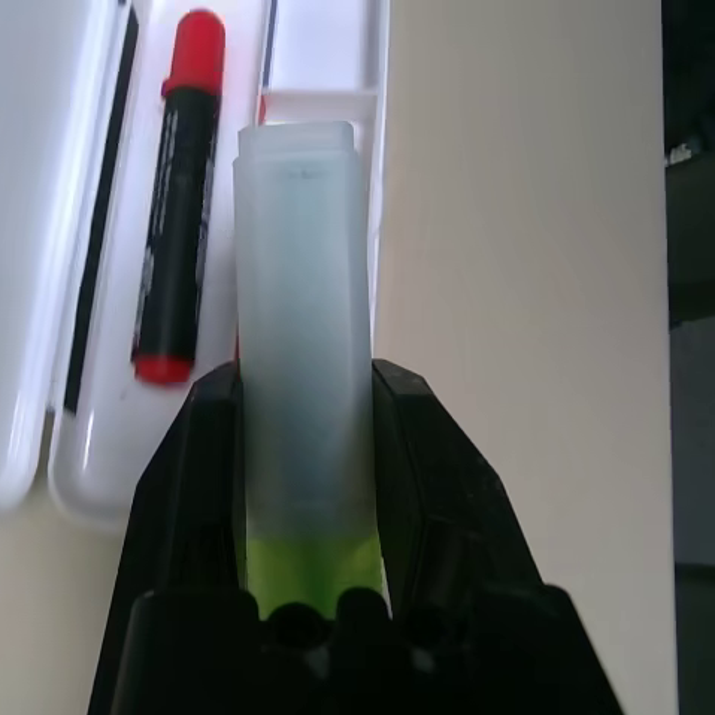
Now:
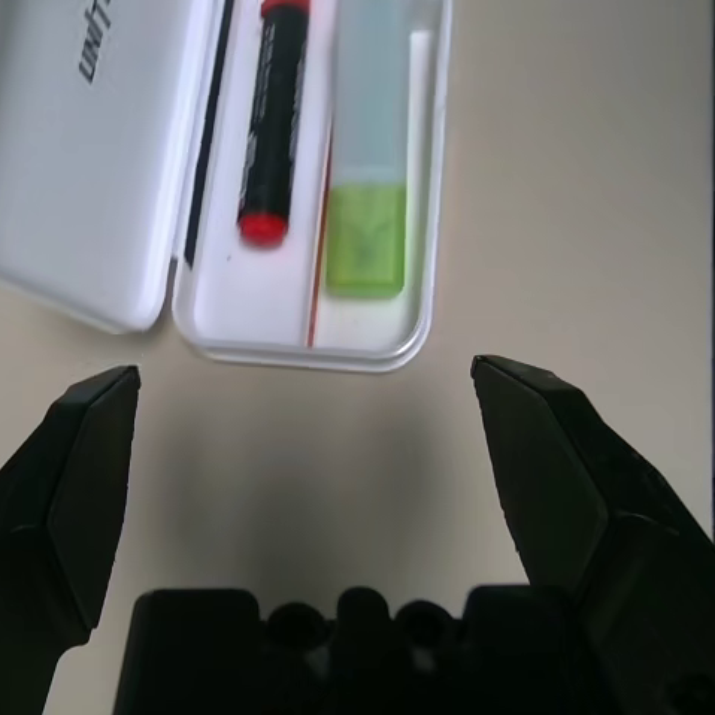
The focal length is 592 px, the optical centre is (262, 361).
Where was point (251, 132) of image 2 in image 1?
[148, 246]
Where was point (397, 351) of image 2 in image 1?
hidden
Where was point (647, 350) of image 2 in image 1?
[604, 532]
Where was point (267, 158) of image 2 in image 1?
[167, 288]
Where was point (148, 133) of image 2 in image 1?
[16, 251]
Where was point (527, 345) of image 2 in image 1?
hidden
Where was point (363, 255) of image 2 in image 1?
hidden
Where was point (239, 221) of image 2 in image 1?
[133, 361]
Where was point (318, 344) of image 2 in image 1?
hidden
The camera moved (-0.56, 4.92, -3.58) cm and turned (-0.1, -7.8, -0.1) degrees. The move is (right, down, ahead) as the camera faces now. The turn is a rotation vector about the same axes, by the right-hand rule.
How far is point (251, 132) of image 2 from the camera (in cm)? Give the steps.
Match in image 1: (148, 246)
Lens distortion: small
Without the rotation = (148, 246) rotated by (0.1, 7.8, 0.1) degrees = (230, 247)
Shift in y = 247 - 132 = 115 px
Pixels from centre = 247 - 361 = -114 px
Depth = (focal length * move down - pixels from centre * move ahead) / shift = (592 * 4.92 - (-114) * (-3.58)) / 115 = (2912.64 - 408.12) / 115 = 2504.52 / 115 = 21.8 cm
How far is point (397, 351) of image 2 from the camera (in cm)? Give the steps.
Match in image 1: hidden, so can't triangulate
Depth by eye ≈ 19.1 cm
